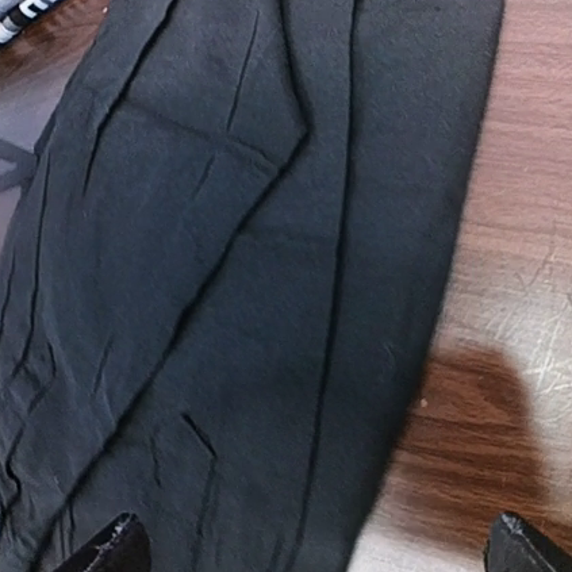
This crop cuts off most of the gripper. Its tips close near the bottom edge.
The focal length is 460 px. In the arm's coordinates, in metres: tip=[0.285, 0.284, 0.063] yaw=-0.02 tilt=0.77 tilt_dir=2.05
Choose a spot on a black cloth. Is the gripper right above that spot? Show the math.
Black cloth: at (215, 298)
Going straight down, the gripper lands at: (385, 504)
Gap right in the image ≈ -0.059 m
Gap up in the image ≈ 0.074 m
Image right, in the arm's axes = (cos(yaw), sin(yaw)) = (cos(-0.02), sin(-0.02)) = (1.000, -0.020)
Image up, in the arm's axes = (-sin(yaw), cos(yaw)) = (0.020, 1.000)
Move = gap right * image right + gap up * image up = -0.059 * (1.000, -0.020) + 0.074 * (0.020, 1.000) = (-0.058, 0.075) m
New position = tip + move = (0.285, 0.284) + (-0.058, 0.075) = (0.227, 0.359) m
Distance to move = sqrt((-0.058)^2 + 0.075^2) = 0.095 m
Lined up (within 0.02 m)? 0.095 >= 0.02, so no
